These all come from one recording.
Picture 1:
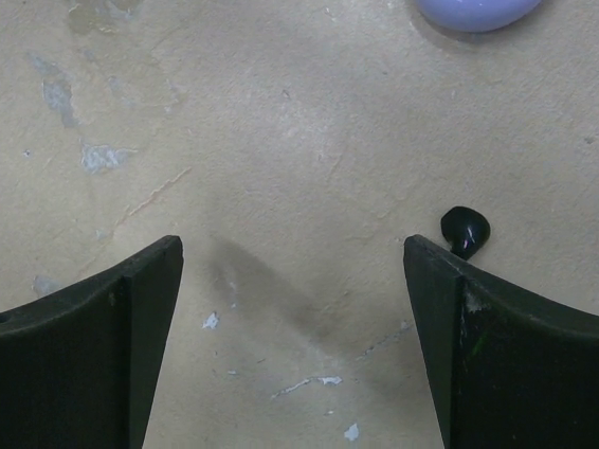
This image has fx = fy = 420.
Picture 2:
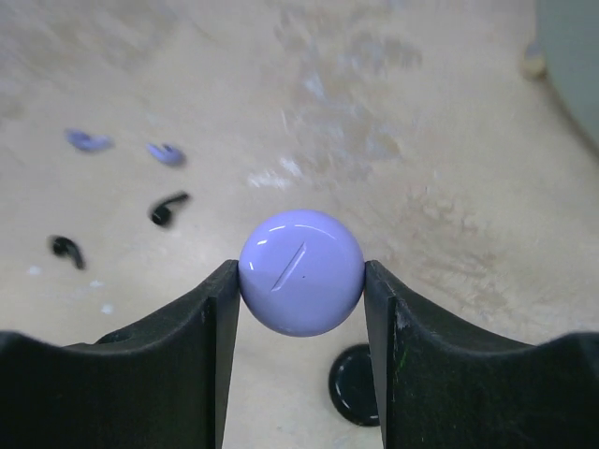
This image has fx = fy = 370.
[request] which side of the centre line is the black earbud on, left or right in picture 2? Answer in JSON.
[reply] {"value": "left"}
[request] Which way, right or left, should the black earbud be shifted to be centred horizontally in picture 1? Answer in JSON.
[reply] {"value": "left"}
